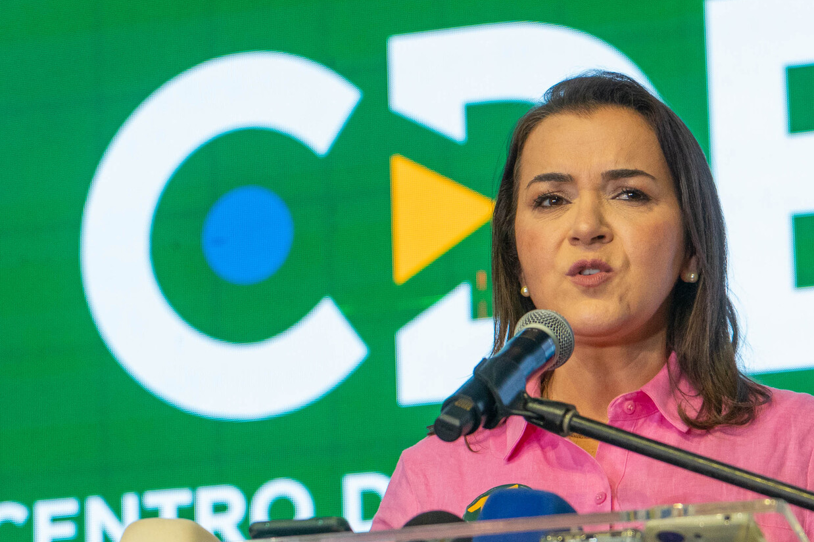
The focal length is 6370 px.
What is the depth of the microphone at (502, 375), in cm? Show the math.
Edge pixels: (564, 317), (442, 440)
True size across the view: about 12.0 cm
Size in the image = sqrt((564 - 442)^2 + (440 - 317)^2) = 173 px
Distance from the camera = focal length * true size / size in the image = 6370 * 12.0 / 173 = 441.8 cm
